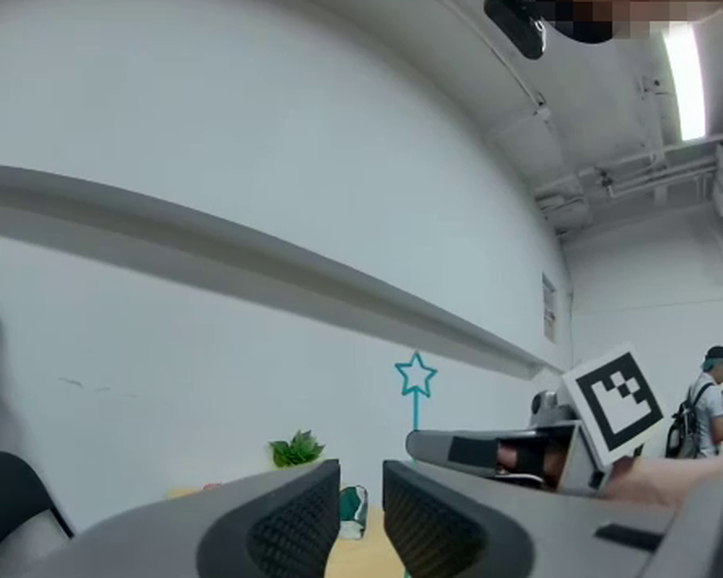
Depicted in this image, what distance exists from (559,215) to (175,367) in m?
3.626

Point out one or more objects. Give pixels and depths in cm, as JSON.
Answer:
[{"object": "star stick", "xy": [414, 375], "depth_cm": 105.4}]

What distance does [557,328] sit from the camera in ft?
6.778

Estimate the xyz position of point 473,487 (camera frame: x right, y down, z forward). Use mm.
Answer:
(41, 70, 66)

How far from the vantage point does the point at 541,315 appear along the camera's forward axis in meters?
1.772

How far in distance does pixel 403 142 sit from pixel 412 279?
69.8 cm

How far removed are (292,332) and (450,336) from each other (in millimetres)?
836

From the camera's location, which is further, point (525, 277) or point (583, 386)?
point (525, 277)

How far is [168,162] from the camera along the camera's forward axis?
0.549m

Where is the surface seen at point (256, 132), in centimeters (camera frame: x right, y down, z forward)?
(-32.6, -50.8, 71.4)

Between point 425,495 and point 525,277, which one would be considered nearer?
point 425,495

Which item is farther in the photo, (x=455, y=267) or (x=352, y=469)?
(x=455, y=267)

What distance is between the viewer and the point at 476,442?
13.9 centimetres

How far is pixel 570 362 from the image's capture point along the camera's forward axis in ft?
7.381

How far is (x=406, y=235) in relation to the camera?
97.6 cm

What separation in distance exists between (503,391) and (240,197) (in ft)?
6.064

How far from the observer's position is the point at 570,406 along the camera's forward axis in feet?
0.417

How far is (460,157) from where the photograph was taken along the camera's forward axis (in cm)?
145.7
